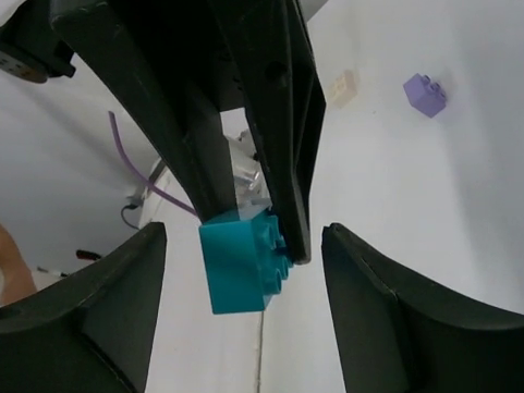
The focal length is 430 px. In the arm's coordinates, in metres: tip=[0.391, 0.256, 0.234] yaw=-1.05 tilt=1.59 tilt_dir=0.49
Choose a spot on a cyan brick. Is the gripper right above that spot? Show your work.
Cyan brick: at (242, 272)
Spot straight below the gripper: (243, 230)
Gap right in the picture ≈ -0.005 m
Gap up in the picture ≈ -0.013 m
Picture right, in the arm's axes = (cos(yaw), sin(yaw)) = (cos(-1.05), sin(-1.05)) = (0.498, -0.867)
Picture up, in the arm's axes = (-sin(yaw), cos(yaw)) = (0.867, 0.498)
Move = gap right · picture right + gap up · picture up = -0.005 · (0.498, -0.867) + (-0.013) · (0.867, 0.498) = (-0.014, -0.002) m
Target = tip + move = (0.391, 0.256) + (-0.014, -0.002) = (0.377, 0.254) m
Length of the move = √((-0.014)² + (-0.002)²) = 0.014 m
Lined up (within 0.02 m)? 0.014 < 0.02, so yes
